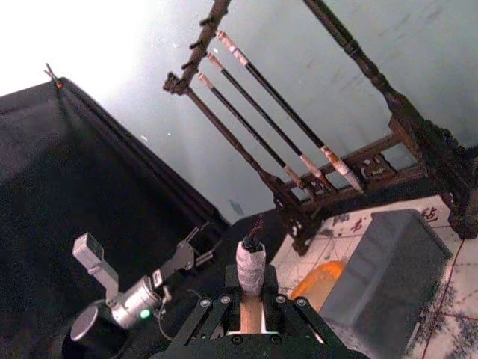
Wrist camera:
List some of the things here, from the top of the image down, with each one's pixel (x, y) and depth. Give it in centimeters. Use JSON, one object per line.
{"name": "dark wooden brush rack", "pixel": [450, 169], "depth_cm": 28.6}
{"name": "orange object", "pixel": [317, 286], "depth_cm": 36.6}
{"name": "gray plastic box", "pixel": [376, 304], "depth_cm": 22.0}

